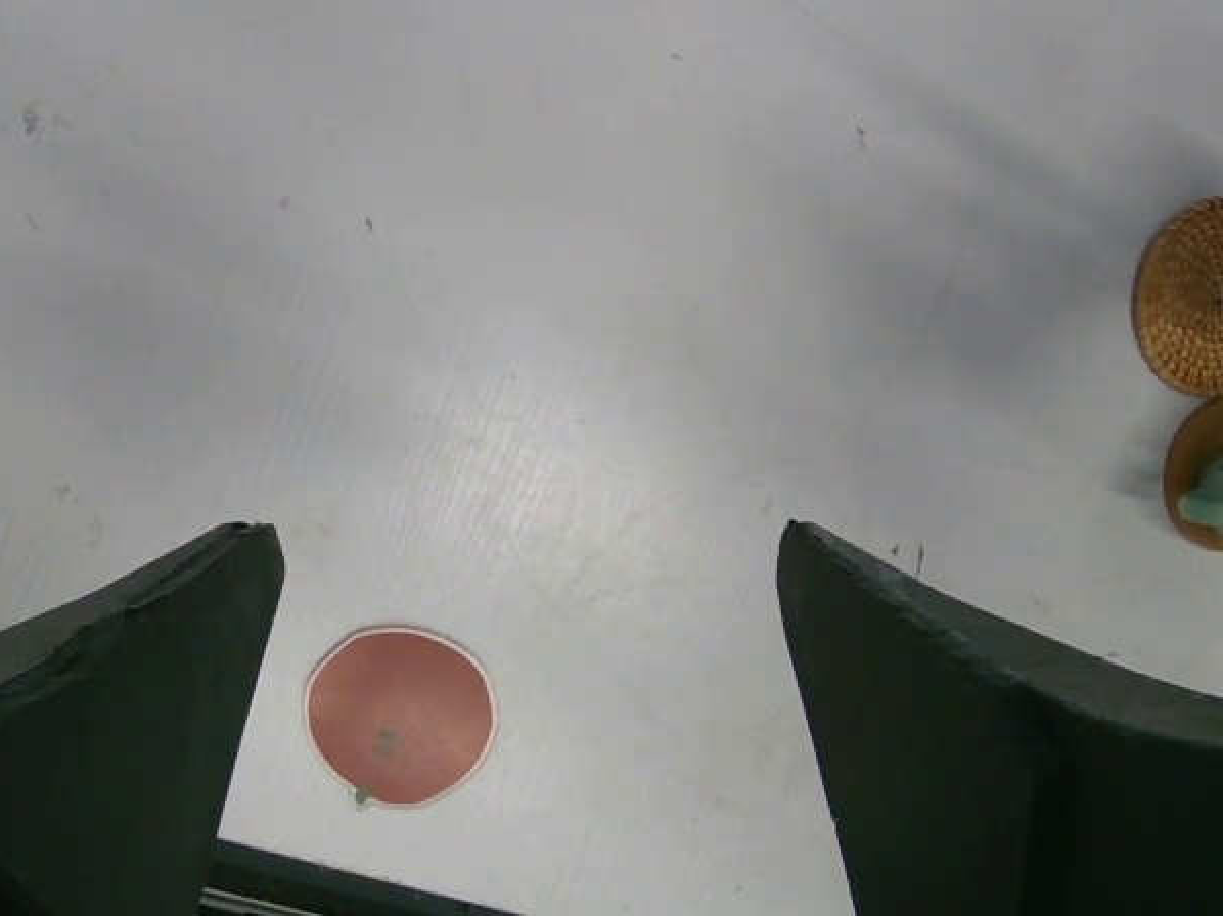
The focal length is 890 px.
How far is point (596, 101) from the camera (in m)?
0.391
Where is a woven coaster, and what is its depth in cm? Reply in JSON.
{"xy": [1191, 344], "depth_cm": 47.1}
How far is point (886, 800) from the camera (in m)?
0.103
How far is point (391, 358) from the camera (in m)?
0.383
